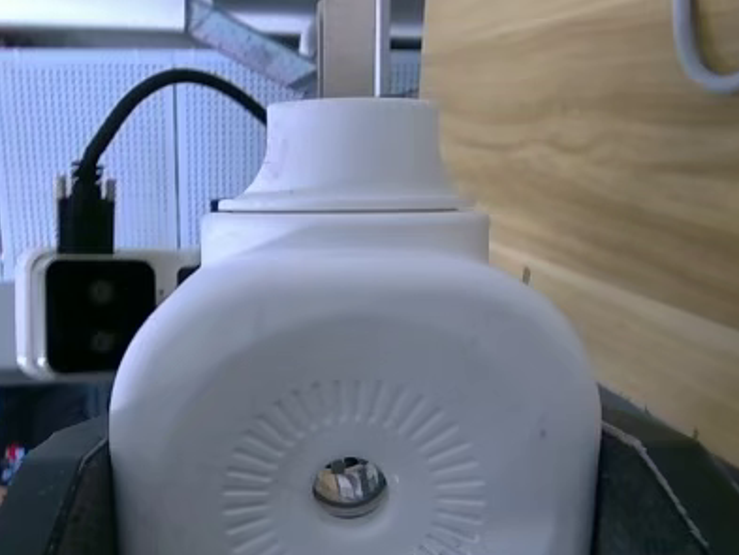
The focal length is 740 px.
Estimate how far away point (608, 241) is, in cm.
38.4
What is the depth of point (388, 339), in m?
0.08
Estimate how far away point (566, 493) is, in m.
0.08
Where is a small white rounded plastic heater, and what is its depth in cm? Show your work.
Position in the image: (356, 416)
Opposite edges: (111, 408), (598, 408)
Apparent size = 598 - 111 = 487 px
True size ~ 5.4 cm
Distance from the camera = focal length * true size / apparent size = 740 * 5.4 / 487 = 8.2 cm
